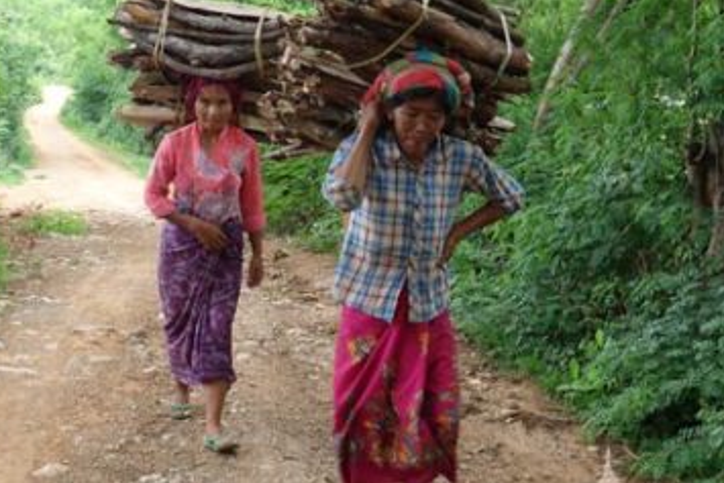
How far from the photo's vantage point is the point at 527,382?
5.72m

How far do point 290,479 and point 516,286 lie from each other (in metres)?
2.69

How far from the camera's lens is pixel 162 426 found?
4626 millimetres

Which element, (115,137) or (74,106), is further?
(74,106)

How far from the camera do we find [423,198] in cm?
325

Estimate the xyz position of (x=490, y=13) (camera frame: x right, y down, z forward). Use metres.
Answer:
(0.50, -0.89, 3.64)

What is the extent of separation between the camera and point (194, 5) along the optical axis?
4637 mm

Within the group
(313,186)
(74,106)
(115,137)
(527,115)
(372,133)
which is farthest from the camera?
(74,106)

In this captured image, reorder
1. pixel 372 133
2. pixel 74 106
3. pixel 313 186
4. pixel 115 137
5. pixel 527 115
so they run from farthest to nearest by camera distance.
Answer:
pixel 74 106, pixel 115 137, pixel 313 186, pixel 527 115, pixel 372 133

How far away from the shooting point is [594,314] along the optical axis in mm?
5840

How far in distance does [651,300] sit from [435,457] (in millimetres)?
2493

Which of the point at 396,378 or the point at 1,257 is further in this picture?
the point at 1,257

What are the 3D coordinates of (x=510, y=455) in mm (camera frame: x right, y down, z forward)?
(725, 1038, 4692)

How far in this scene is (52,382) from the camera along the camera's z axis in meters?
5.21

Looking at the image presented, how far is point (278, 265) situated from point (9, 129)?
20.1 meters

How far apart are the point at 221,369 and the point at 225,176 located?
0.89m

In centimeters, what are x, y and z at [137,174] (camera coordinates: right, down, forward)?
(-559, -168, 2348)

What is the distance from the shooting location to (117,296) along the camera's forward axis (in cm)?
752

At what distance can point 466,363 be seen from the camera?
6.10 m

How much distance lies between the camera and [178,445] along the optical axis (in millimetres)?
4390

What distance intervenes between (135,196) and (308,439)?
44.8 ft

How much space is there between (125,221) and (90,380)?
779cm
